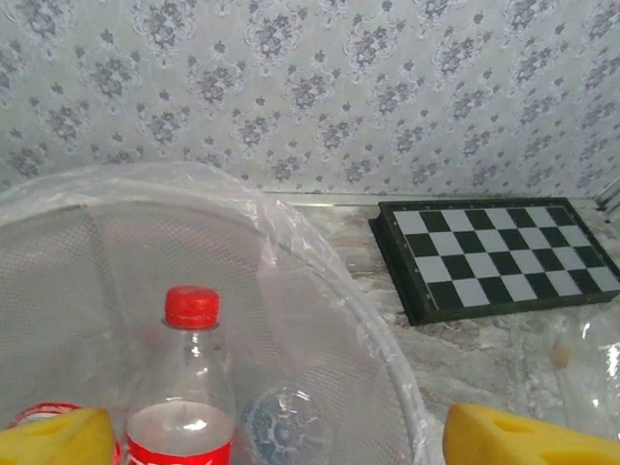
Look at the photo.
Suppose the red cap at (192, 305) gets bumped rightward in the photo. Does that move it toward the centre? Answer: yes
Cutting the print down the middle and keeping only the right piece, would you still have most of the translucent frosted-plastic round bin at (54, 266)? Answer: no
